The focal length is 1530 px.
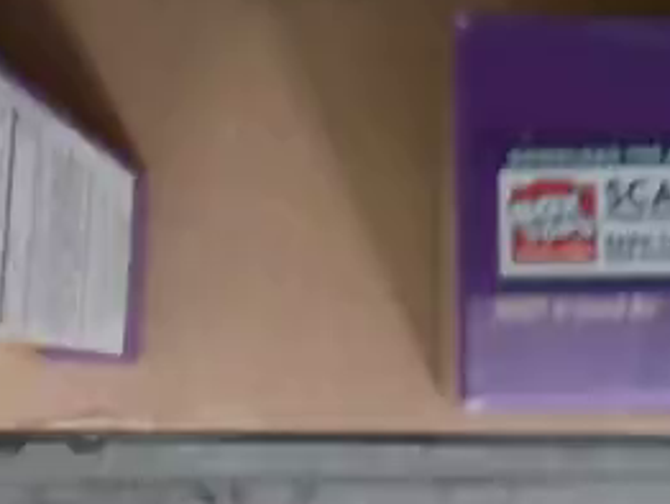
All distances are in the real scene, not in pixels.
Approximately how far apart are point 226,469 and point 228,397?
71 millimetres

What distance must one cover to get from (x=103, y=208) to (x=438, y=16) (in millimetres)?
104

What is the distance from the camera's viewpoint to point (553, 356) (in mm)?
174

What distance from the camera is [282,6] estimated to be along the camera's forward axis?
1.257ft

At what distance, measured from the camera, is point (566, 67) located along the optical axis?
177 millimetres

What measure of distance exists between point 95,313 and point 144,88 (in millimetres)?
79

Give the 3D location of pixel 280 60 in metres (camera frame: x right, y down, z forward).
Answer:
(-0.014, -0.048, 0.382)

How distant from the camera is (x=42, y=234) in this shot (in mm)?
276

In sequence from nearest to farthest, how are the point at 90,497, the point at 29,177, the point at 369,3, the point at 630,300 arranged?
1. the point at 630,300
2. the point at 29,177
3. the point at 369,3
4. the point at 90,497

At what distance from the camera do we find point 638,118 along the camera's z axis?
0.17 meters

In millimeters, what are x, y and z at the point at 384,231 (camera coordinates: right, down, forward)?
(12, -5, 379)

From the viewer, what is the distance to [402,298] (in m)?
0.38

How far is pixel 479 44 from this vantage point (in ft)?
0.58

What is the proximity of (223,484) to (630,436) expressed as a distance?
0.405 ft

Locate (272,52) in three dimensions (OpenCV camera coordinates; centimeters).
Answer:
(-1.6, -5.0, 38.2)

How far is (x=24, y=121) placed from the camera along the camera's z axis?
260 millimetres

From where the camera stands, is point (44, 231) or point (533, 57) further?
point (44, 231)

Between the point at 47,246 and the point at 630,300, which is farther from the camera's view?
the point at 47,246

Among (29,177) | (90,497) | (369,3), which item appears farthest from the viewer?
(90,497)

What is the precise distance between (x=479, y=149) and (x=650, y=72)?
0.86 inches

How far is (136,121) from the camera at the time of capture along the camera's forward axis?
38.2 cm

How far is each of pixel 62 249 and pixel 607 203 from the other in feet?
0.47

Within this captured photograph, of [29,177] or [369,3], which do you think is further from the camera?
[369,3]
